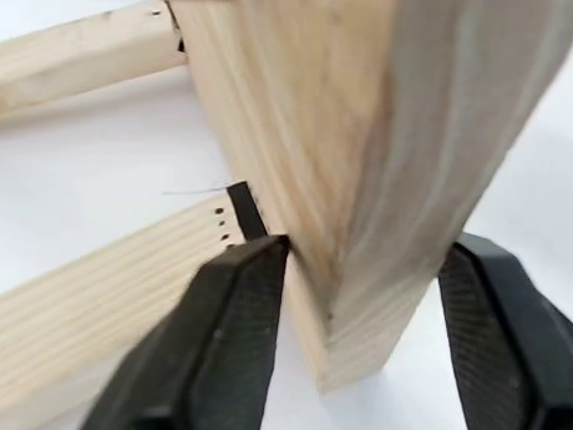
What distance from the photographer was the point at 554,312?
5.5cm

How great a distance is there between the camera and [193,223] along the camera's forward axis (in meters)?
0.16

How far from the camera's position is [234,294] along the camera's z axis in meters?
0.07

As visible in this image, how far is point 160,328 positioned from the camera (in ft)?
0.21

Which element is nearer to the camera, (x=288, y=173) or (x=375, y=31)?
(x=375, y=31)

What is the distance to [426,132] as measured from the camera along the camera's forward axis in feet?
0.17

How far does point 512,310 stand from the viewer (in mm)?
55

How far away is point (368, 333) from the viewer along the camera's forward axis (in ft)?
0.32

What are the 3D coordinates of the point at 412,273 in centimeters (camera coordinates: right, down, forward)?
(2.7, 1.2, 7.6)

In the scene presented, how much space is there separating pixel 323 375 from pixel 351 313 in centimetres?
4.3

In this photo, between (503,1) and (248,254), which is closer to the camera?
(503,1)

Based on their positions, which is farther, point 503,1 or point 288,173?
point 288,173

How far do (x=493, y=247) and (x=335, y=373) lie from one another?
2.70 inches

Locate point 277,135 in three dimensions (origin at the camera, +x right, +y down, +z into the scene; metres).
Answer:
(-0.002, -0.016, 0.079)

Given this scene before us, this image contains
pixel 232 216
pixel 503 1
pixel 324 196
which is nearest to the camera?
pixel 503 1

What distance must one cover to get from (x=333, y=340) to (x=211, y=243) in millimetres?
74

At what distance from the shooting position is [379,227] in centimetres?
6.1

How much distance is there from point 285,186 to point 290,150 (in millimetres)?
14

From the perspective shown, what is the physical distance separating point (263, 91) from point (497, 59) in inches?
1.84

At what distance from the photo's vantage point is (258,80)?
0.08m

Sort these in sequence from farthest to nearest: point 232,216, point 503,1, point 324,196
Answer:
point 232,216 > point 324,196 > point 503,1

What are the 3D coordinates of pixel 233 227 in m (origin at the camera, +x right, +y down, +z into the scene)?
(-0.020, 0.005, 0.153)

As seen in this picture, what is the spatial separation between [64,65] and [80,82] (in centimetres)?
1.0
